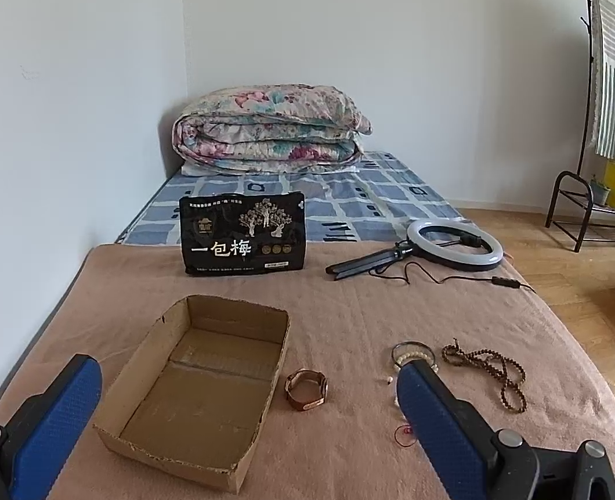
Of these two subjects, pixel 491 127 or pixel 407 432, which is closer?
pixel 407 432

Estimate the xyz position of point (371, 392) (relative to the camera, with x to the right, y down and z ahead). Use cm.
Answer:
(8.9, 18.4, 44.1)

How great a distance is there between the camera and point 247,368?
460mm

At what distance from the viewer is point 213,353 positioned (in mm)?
477

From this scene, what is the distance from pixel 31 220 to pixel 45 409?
565 millimetres

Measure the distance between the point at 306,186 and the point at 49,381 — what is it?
973 millimetres

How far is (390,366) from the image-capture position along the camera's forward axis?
48.6cm

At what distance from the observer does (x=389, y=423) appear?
1.295ft

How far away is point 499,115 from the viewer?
1.746 meters

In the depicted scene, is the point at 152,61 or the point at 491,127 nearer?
the point at 152,61

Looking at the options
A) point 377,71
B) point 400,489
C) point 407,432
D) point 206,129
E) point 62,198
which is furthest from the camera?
point 377,71

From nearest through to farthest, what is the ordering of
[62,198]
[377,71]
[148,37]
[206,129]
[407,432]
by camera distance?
[407,432], [62,198], [148,37], [206,129], [377,71]

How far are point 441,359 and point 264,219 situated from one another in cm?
39.3

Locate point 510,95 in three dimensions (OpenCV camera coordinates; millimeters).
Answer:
(1209, -873, 1688)

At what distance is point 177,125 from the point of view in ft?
3.785

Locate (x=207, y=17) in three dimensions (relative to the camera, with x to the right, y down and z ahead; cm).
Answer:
(-42.0, -110.4, 138.5)

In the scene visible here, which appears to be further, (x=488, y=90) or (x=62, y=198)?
(x=488, y=90)

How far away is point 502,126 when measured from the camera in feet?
5.827

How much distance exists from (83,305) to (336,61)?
1.541 meters

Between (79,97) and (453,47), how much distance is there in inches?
69.09

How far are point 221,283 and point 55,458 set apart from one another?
0.589 meters

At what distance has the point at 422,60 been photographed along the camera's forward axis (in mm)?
1585

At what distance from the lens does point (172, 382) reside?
42.2 centimetres
